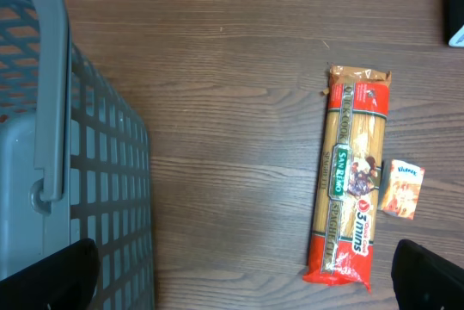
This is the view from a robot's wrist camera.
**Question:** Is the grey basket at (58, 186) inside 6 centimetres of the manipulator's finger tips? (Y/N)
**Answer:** N

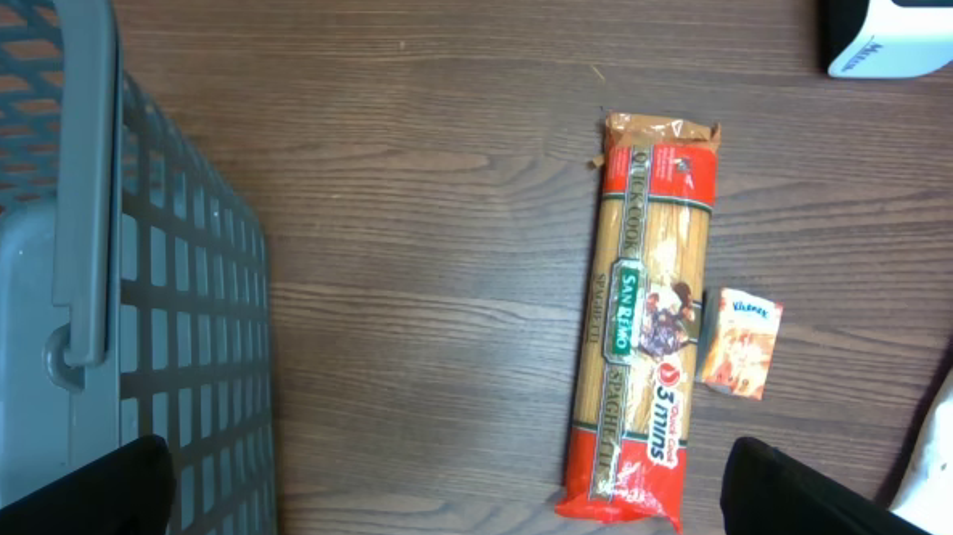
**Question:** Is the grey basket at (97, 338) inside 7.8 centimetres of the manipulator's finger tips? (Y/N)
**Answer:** N

